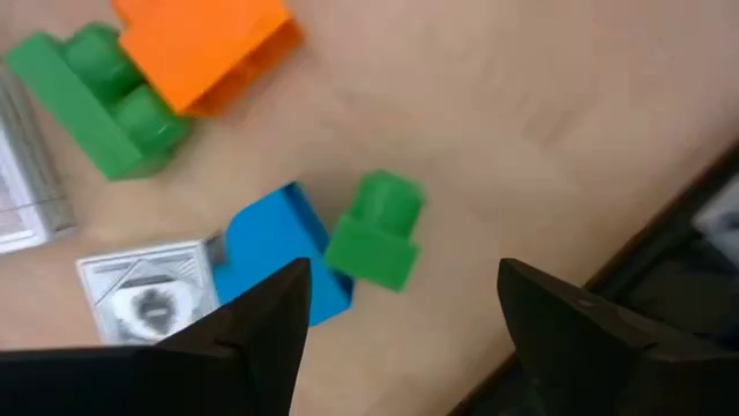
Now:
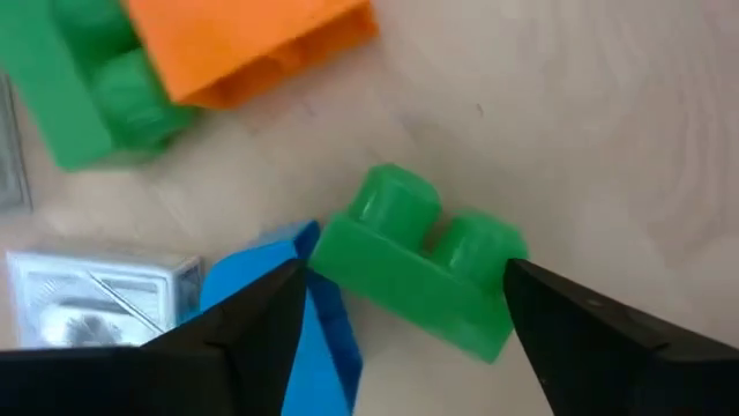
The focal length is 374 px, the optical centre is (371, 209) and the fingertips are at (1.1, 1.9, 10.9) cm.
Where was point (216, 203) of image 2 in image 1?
[220, 186]
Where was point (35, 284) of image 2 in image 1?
[101, 279]
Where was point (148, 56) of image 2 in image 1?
[150, 85]
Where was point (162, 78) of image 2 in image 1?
[164, 98]
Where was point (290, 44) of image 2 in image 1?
[246, 59]
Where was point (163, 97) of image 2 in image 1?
[168, 113]
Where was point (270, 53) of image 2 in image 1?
[234, 68]
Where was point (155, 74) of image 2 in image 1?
[158, 98]
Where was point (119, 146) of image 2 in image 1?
[145, 155]
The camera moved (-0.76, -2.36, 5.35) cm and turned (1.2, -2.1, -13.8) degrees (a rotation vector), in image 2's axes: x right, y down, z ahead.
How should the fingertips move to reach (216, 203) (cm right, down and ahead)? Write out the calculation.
Same point in image 1: (220, 186)
Lens distortion: small
Without the rotation = (220, 186) rotated by (-1.2, 2.1, 13.8) degrees = (245, 161)
Disparity in y = 161 - 203 = -42 px
Pixels from centre = 161 - 209 = -48 px
Depth = (focal length * move down - pixels from centre * move ahead) / disparity = (374 * (-2.36) - (-48) * 5.35) / (-42) = (-882.64 - (-256.8)) / (-42) = -625.84 / (-42) = 14.9 cm
Right of the camera = (x - centre x) * depth / focal length = (216 - 371) * 14.9 / 374 = -6.2 cm
Down from the camera = (y - centre y) * depth / focal length = (203 - 209) * 14.9 / 374 = -0.2 cm
Offset = (right, down, depth) - fingertips = (-6.2, -0.2, 14.9) - (1.1, 1.9, 10.9) = (-7.3, -2.1, 4.0) cm
Would the fingertips close on that exact spot? no
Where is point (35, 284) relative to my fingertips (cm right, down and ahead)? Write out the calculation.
Same point in image 1: (101, 279)
Lens distortion: small
Without the rotation = (101, 279) rotated by (-1.2, 2.1, 13.8) degrees = (111, 222)
Disparity in x = 111 - 35 = 76 px
Pixels from centre = 111 - 371 = -260 px
Depth = (focal length * move right - pixels from centre * move ahead) / disparity = (374 * (-0.76) - (-260) * 5.35) / 76 = (-284.24 - (-1391)) / 76 = 1106.76 / 76 = 14.6 cm
Right of the camera: about -13.4 cm
Down from the camera: about 3.0 cm
Offset = (right, down, depth) - fingertips = (-13.4, 3.0, 14.6) - (1.1, 1.9, 10.9) = (-14.5, 1.1, 3.7) cm
Would the fingertips close on that exact spot? no
